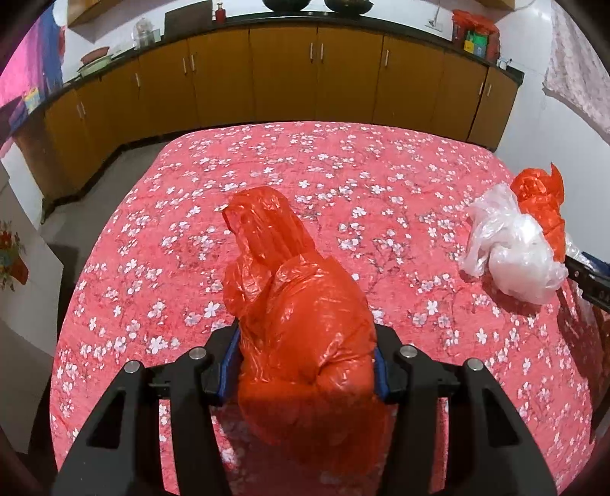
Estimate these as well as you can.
From where the camera sits, does the spot at (109, 244) lie nearer than the crumpled orange plastic bag at (293, 289)?
A: Yes
B: No
-> B
In this picture, how far from the camera is the spot at (426, 108)?
A: 76.8cm
B: 120.6cm
C: 48.9cm
-> B
Which one is less deep in the scene, the spot at (347, 157) or the spot at (404, 82)?
A: the spot at (404, 82)
B: the spot at (347, 157)
-> B
What's the depth to the spot at (481, 198)?
A: 10.3cm
B: 16.1cm
C: 6.6cm
-> B
Identify the one closer to the camera: the spot at (382, 327) or the spot at (260, 176).
A: the spot at (382, 327)
B: the spot at (260, 176)
-> A
Could you work out the distance between the spot at (426, 108) and the spot at (382, 327)?
A: 165.4cm
B: 82.3cm
-> A
